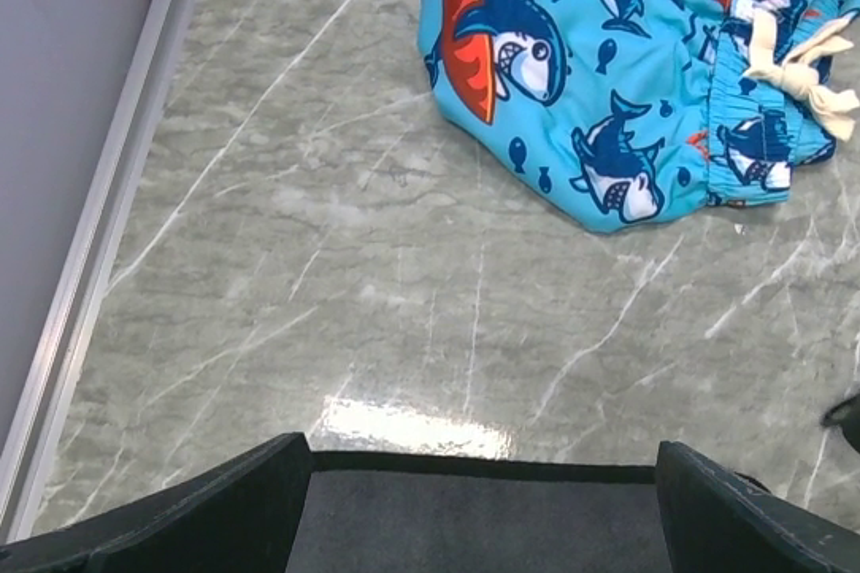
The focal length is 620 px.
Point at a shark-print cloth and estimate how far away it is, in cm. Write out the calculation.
Location: (619, 103)
Edge pixels: (441, 112), (819, 112)
Size in the image = 819 - 441 = 378 px
Actual size ≈ 20.0 cm
Depth = focal length · actual size / size in the image = 620 · 20.0 / 378 = 32.8 cm
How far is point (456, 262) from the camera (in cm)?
32.8
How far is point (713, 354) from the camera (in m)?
0.33
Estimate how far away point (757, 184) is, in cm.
31.5
